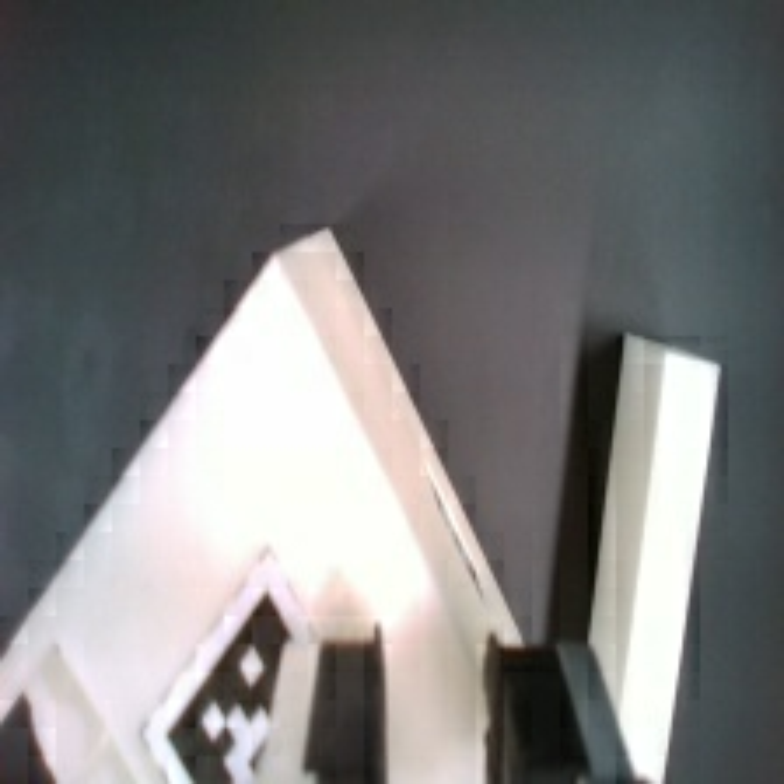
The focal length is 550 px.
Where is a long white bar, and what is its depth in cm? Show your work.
Location: (666, 407)
Edges: (601, 554), (691, 565)
Size in the image = sqrt((691 - 601)^2 + (565 - 554)^2) = 91 px
Real size: about 3.3 cm
Distance from the camera = focal length * real size / size in the image = 550 * 3.3 / 91 = 19.9 cm
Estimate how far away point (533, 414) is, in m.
0.223
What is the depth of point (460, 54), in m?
0.208
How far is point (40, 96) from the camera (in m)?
0.198
